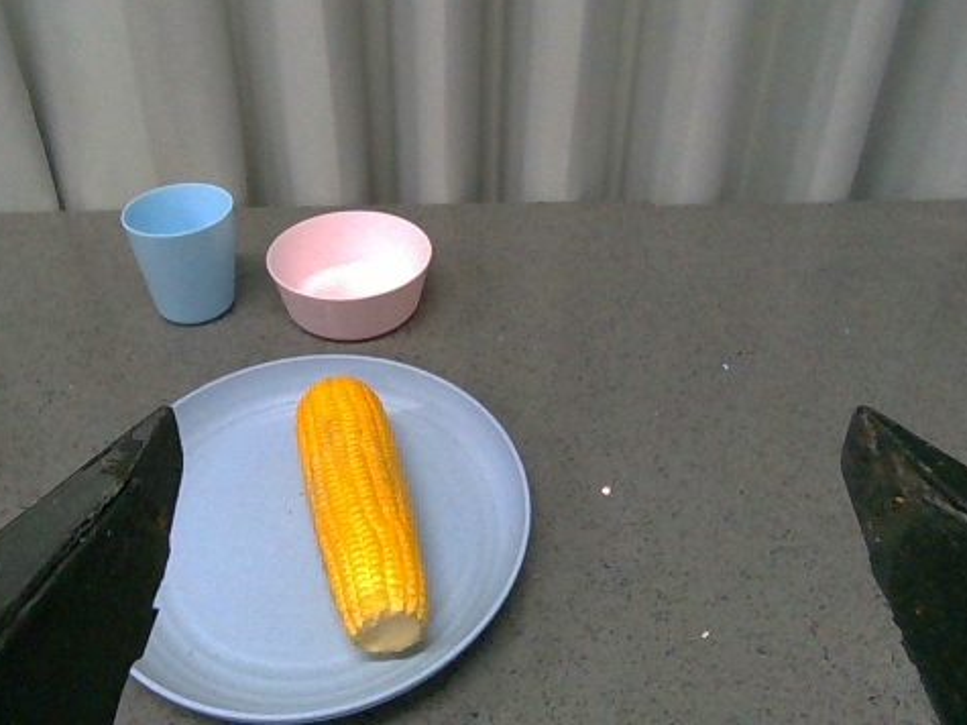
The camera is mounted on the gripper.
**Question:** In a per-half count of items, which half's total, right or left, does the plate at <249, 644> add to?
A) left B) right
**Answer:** A)

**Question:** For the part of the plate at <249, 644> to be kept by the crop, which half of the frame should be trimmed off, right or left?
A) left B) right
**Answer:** B)

